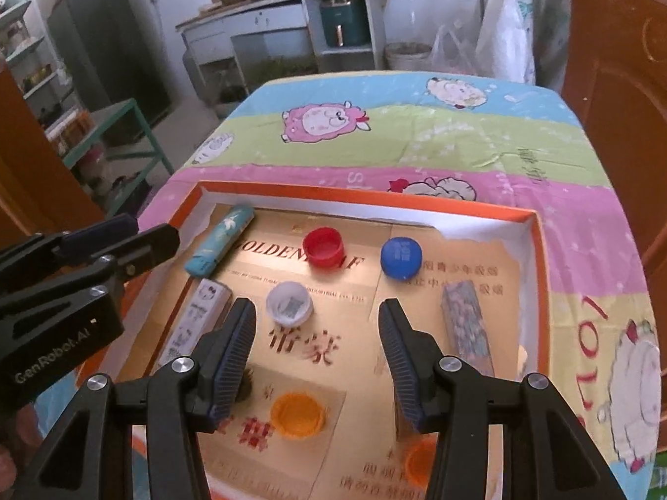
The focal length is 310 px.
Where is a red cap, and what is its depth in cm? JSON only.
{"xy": [323, 245], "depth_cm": 23.2}
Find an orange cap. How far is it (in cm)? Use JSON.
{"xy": [296, 415], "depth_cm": 14.9}
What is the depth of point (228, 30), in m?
1.435
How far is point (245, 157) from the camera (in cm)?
35.5
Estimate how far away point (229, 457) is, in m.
0.142
